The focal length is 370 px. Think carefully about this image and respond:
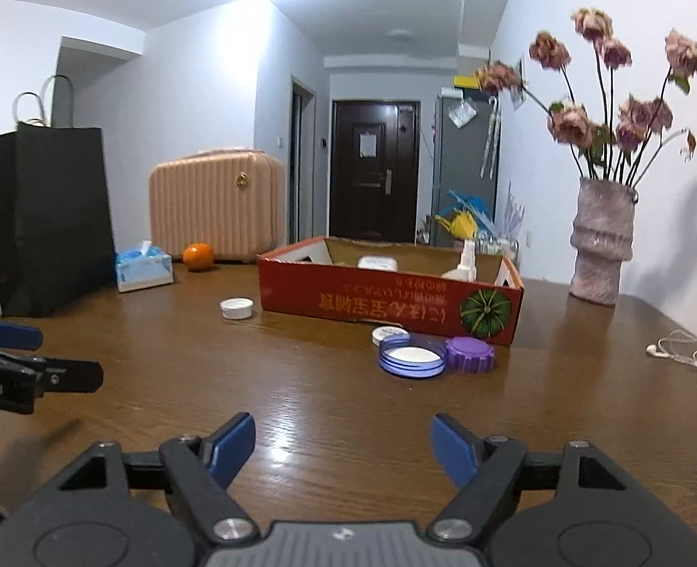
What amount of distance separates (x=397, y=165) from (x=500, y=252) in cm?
305.3

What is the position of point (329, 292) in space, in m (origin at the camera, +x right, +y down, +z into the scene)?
(-0.022, 0.011, 0.440)

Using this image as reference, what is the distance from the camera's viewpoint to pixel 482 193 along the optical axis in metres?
2.94

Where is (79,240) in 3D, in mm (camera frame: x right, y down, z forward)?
(-475, -93, 536)

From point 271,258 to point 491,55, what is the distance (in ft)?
12.11

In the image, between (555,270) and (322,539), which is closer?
(322,539)

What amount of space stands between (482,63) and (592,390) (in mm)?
3854

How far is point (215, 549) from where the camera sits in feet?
0.15

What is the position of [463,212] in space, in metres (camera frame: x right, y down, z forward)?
(0.874, -0.557, 2.740)

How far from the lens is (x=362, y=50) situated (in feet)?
13.07

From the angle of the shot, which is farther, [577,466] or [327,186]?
[327,186]

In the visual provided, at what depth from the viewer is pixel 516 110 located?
214.5cm

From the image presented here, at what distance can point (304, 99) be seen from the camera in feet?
12.77

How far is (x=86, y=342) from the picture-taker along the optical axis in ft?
1.18

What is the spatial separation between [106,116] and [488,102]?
3597 millimetres

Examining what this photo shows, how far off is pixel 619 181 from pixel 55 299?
98.8 cm

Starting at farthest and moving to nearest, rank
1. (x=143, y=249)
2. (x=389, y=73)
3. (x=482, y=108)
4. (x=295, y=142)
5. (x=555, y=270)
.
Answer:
(x=389, y=73) → (x=295, y=142) → (x=482, y=108) → (x=555, y=270) → (x=143, y=249)

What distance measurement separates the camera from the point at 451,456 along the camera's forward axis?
0.334 ft

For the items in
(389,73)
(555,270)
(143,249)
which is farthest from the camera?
(389,73)

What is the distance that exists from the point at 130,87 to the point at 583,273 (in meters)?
3.91

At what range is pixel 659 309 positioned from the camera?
59.8cm

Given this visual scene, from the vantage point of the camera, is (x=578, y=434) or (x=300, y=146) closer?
(x=578, y=434)

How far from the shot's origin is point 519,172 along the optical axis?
7.019 feet
